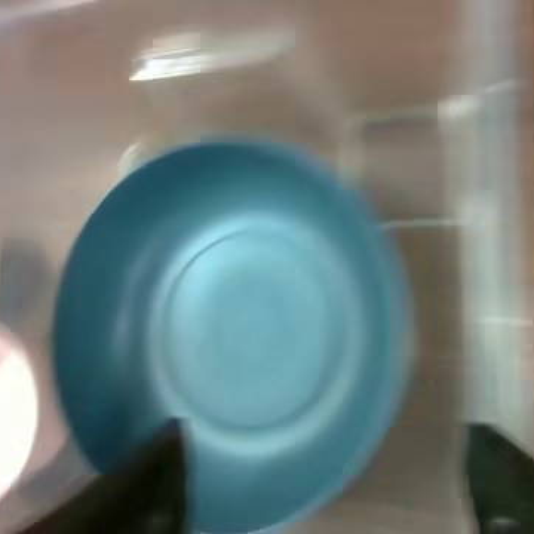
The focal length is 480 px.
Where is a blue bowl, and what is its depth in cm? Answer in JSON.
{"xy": [232, 328], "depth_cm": 30.6}
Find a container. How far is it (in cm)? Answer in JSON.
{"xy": [70, 86], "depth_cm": 38.5}
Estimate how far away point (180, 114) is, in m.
0.356
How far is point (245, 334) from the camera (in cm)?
30.4
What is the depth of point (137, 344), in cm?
30.9
